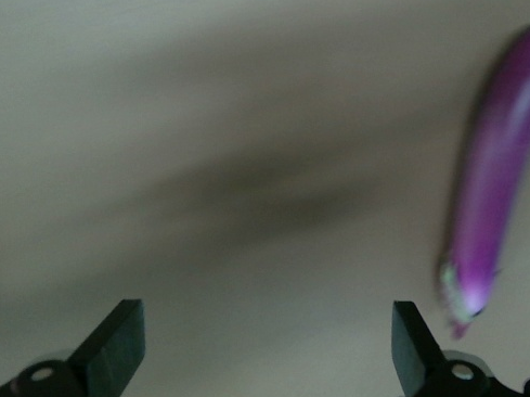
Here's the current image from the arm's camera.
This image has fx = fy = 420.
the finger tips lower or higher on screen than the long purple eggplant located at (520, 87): lower
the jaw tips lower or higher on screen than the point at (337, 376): higher
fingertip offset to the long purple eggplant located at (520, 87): right 15.1 cm; up 9.3 cm; forward 10.6 cm
